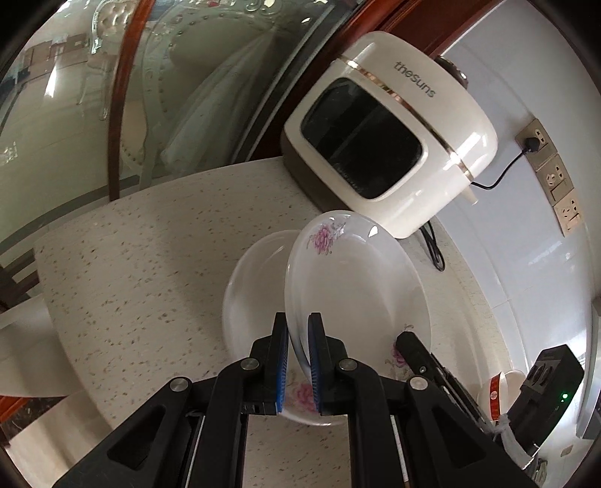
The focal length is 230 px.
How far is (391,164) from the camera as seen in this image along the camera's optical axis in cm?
17.7

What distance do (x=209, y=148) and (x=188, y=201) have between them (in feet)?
1.312

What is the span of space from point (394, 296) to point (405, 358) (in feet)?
0.183

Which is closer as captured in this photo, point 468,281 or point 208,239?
point 208,239

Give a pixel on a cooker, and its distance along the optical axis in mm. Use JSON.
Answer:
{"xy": [391, 139], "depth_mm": 167}

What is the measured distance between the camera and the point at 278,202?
0.240m

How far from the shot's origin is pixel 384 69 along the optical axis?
0.145 meters

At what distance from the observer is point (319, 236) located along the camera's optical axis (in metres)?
0.154

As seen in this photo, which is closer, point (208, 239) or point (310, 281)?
point (310, 281)

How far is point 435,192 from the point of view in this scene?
0.196 m

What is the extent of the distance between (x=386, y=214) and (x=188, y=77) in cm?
52.9

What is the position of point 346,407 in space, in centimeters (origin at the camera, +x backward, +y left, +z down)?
(-6.6, -1.7, 5.1)

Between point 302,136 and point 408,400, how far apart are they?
0.234 meters

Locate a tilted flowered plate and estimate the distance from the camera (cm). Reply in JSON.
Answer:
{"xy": [357, 297], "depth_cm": 17.3}

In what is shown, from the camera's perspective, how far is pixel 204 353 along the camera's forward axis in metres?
0.134

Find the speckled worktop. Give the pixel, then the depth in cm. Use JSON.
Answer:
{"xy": [143, 263], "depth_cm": 13.7}

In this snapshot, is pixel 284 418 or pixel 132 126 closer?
pixel 284 418

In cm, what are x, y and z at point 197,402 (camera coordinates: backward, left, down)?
(-6.3, 3.4, 5.0)

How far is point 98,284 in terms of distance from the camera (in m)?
0.111

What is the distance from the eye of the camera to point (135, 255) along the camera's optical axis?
136 millimetres
